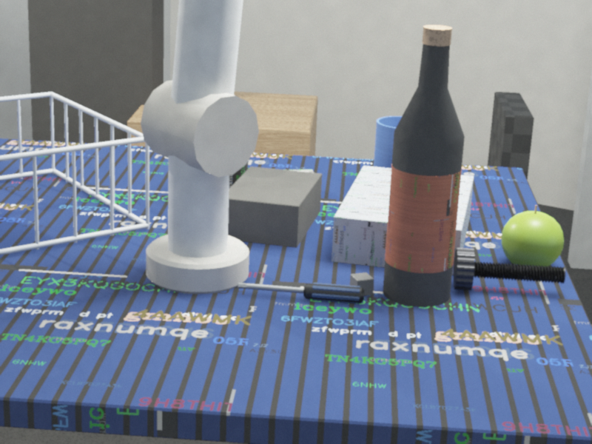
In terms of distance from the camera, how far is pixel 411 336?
46.52 inches

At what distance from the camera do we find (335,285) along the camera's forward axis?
1257mm

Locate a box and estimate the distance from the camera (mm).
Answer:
(274,206), 1407 mm

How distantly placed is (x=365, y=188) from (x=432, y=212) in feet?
0.850

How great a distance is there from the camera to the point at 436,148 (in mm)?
1198

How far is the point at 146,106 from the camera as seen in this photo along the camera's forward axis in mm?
1258

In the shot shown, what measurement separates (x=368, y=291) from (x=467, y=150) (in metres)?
3.263

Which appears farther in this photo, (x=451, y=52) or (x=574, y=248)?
(x=451, y=52)

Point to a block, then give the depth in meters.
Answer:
(362,282), 1.272 meters

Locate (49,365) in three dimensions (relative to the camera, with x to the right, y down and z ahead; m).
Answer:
(-0.234, 0.136, 1.083)

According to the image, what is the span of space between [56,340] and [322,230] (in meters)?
0.454

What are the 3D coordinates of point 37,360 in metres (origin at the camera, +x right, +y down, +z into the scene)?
(-0.248, 0.132, 1.094)

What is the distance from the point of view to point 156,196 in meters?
1.593

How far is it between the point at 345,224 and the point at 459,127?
0.690 ft

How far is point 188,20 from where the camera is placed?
3.947 feet

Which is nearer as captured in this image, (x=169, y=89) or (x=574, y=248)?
(x=169, y=89)

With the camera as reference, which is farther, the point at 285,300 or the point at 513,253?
the point at 513,253

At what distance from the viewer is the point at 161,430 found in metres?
1.019

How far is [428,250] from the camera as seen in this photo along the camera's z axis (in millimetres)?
1235
